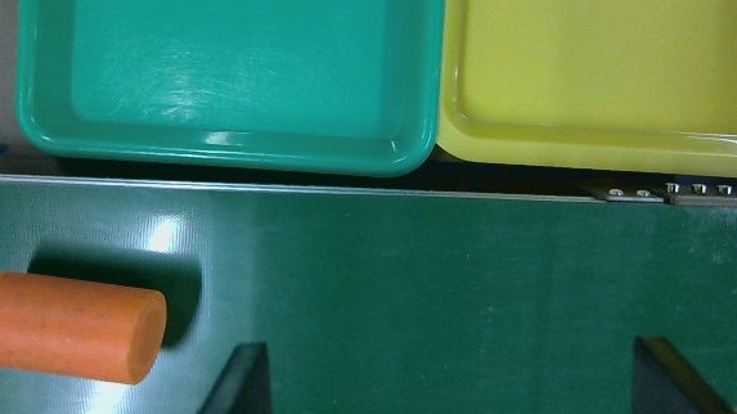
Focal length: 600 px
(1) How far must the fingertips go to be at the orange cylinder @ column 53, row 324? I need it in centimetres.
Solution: approximately 22.3 cm
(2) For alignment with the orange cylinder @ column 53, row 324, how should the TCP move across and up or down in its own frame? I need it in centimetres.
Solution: 18.1 cm to the left, then 4.7 cm down
